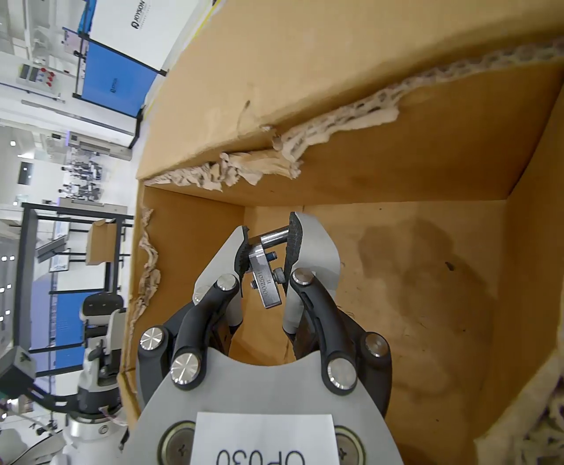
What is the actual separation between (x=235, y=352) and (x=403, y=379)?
22.1cm

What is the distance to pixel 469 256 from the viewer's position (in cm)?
14.3

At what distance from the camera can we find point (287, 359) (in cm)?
25.5

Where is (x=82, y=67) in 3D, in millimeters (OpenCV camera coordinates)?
(-2905, -2451, 2937)

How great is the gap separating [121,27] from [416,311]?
3.919 metres

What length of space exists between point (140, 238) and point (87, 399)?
23.7 cm

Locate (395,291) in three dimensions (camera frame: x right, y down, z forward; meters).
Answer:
(0.105, 0.056, 0.176)

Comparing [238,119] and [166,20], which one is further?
[166,20]

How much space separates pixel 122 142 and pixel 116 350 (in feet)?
16.437

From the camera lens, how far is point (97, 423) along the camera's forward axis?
10.21 inches

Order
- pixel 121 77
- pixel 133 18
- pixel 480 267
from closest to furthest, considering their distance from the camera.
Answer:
pixel 480 267 → pixel 133 18 → pixel 121 77

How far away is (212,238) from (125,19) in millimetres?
3617

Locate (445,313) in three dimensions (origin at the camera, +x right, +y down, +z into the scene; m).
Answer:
(0.130, 0.065, 0.149)

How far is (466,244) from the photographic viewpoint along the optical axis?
14.4 cm

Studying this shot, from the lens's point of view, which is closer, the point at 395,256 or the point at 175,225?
the point at 395,256

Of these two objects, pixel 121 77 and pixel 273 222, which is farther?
pixel 121 77

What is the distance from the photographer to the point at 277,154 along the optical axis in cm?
10.4

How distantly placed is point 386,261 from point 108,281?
1.519 m

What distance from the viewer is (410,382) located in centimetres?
16.0

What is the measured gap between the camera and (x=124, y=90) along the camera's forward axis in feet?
11.242

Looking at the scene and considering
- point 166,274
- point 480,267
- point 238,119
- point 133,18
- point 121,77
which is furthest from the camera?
point 121,77

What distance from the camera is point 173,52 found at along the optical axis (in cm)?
279.9

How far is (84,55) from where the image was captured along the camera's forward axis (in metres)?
2.759
